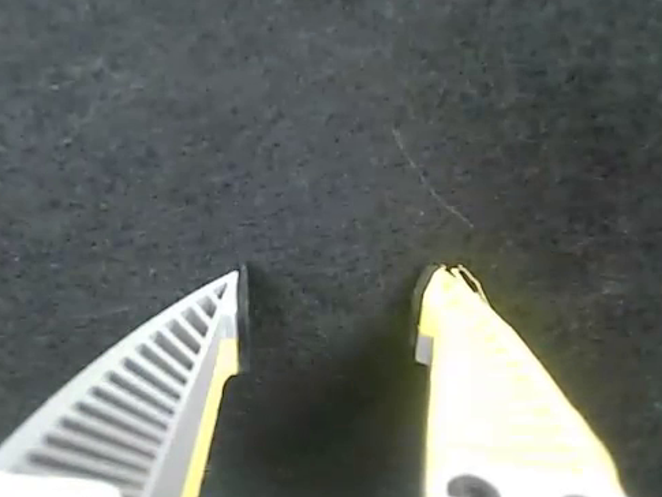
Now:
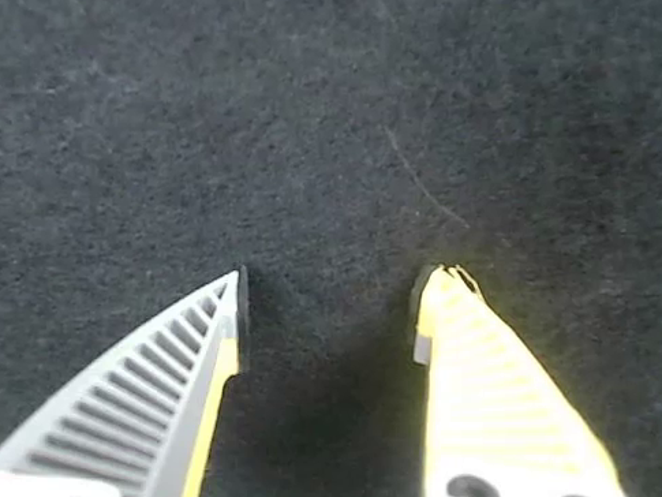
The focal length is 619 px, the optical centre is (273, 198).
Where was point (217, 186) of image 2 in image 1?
[222, 184]
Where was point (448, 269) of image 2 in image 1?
[450, 270]
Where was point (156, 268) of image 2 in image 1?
[159, 266]
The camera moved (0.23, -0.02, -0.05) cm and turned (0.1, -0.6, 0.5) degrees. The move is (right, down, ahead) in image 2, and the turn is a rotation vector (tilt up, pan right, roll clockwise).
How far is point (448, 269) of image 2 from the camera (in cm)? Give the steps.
Match in image 1: (450, 270)
Lens distortion: small
Corrected for the turn = (450, 270) rotated by (-0.1, 0.6, -0.5) degrees = (458, 270)
Parallax in x = 458 - 448 = 10 px
Pixels from centre = 458 - 273 = 185 px
Depth = (focal length * move right - pixels from centre * move ahead) / parallax = (619 * 0.23 - 185 * (-0.05)) / 10 = (142.37 - (-9.25)) / 10 = 151.62 / 10 = 15.2 cm
